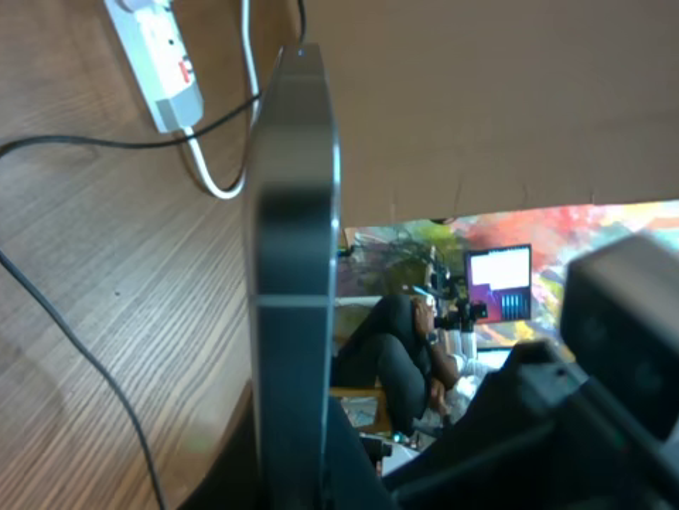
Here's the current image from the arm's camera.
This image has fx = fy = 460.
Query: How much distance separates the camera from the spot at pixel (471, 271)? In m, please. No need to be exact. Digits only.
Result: 2.38
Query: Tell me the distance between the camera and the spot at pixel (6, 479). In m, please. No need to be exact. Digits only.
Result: 0.25
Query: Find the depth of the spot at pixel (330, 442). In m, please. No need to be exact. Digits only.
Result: 0.07
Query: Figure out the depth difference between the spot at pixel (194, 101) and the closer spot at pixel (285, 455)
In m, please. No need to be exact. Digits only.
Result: 0.35
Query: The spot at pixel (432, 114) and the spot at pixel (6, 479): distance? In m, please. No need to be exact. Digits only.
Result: 0.71
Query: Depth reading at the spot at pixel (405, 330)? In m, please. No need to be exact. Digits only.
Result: 1.91
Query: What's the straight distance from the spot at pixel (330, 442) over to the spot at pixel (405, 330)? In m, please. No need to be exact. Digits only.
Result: 1.87
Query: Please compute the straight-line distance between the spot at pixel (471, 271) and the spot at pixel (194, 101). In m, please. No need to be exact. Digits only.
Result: 2.13
